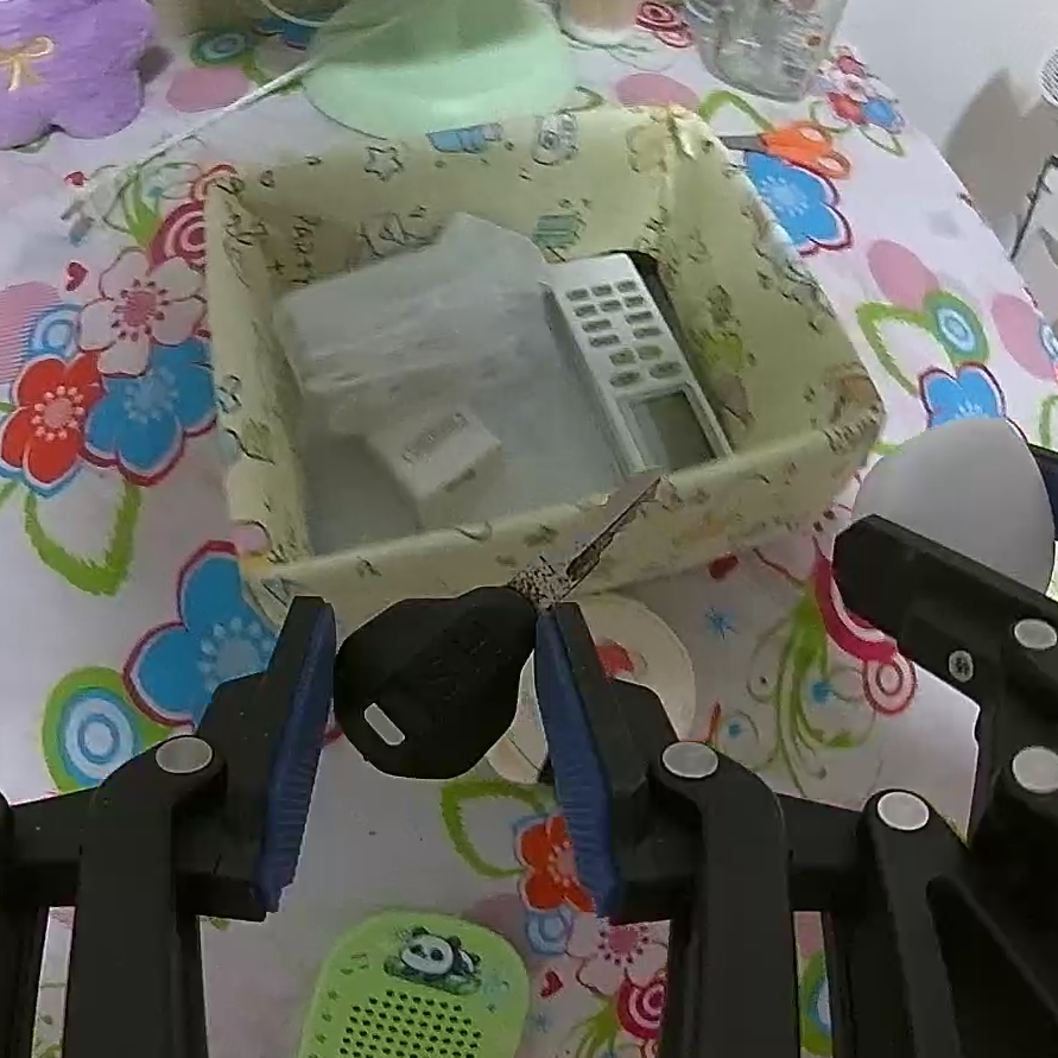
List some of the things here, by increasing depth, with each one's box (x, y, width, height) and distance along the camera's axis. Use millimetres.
- floral storage box: [207, 107, 676, 525]; 233 mm
- clear plastic bag: [274, 214, 284, 222]; 244 mm
- small white box: [366, 406, 136, 122]; 260 mm
- white remote control: [547, 253, 183, 221]; 275 mm

